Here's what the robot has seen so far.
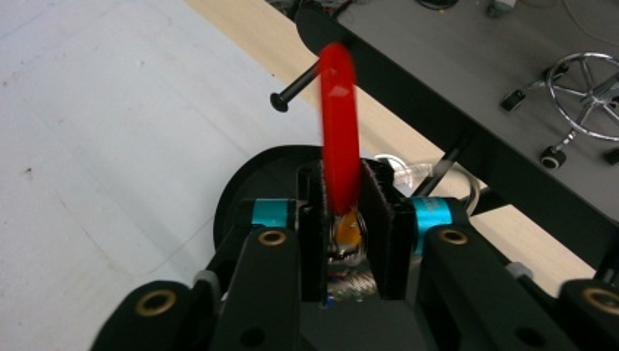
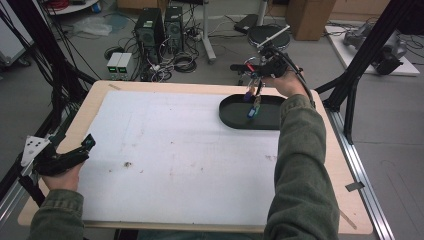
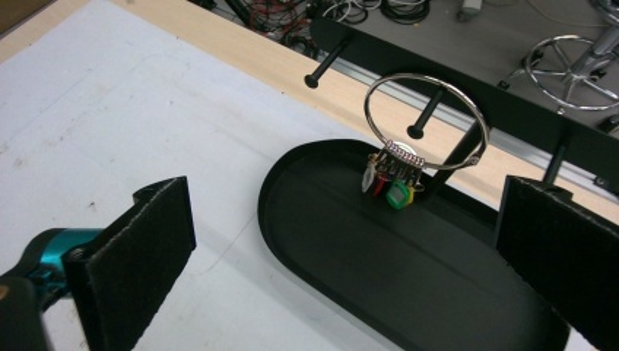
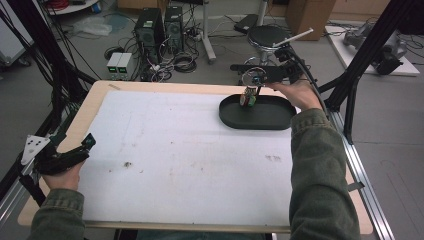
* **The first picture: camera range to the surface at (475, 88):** 116 cm
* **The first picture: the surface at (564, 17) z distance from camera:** 128 cm
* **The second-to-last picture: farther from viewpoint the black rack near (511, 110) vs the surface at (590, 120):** the surface at (590, 120)
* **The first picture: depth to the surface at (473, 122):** 12 cm
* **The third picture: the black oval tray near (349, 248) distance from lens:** 32 cm
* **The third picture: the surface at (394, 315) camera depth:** 29 cm
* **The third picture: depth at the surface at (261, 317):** 30 cm
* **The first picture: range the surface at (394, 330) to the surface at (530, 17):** 151 cm
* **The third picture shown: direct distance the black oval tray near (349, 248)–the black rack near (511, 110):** 20 cm
